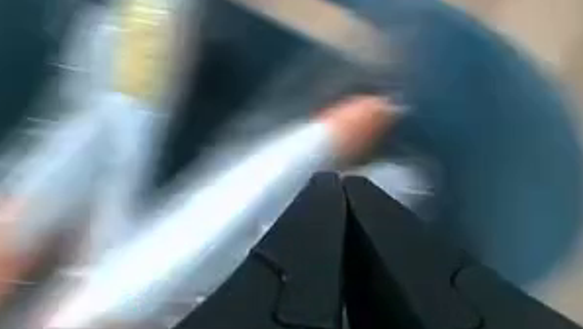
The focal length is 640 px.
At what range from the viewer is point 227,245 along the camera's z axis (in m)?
0.11

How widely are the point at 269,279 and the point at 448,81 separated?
6.4 centimetres

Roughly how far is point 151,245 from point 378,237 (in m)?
0.05

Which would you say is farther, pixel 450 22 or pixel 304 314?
pixel 450 22

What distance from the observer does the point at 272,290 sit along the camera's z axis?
6.8 centimetres

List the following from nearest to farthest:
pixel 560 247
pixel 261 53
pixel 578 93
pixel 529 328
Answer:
pixel 529 328
pixel 560 247
pixel 261 53
pixel 578 93

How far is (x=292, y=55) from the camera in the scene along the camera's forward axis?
5.64 inches

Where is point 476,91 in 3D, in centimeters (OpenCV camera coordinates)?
(3.4, -1.3, 11.5)

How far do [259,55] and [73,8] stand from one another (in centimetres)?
4.9

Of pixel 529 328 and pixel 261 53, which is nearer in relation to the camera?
pixel 529 328

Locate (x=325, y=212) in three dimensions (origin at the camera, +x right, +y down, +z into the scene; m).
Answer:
(0.005, 0.007, 0.089)

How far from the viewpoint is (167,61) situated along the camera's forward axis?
13.2 cm

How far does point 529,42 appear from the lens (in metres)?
0.20

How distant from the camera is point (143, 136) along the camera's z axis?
129 mm

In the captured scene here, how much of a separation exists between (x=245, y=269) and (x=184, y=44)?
0.08 m

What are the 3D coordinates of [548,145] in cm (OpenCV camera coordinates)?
(4.4, -0.3, 10.8)

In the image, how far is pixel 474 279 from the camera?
0.07m

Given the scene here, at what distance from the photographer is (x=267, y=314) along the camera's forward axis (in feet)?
0.21

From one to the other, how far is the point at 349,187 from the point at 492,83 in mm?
34

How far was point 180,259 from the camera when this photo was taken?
0.11m

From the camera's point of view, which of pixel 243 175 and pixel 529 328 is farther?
pixel 243 175

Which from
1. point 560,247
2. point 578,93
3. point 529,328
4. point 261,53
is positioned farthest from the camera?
point 578,93
